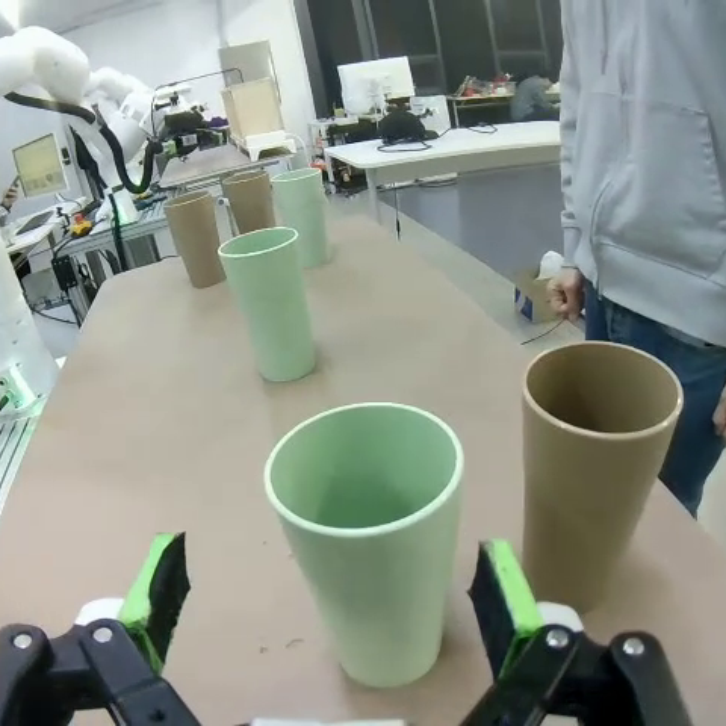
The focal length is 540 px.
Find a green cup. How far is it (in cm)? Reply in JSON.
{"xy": [259, 260], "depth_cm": 53.6}
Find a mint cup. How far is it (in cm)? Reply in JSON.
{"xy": [363, 477], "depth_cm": 28.7}
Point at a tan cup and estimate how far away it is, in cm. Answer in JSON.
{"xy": [602, 401], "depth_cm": 28.3}
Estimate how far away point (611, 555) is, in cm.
26.0
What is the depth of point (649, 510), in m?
0.351
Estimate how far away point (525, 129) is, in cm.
207.1
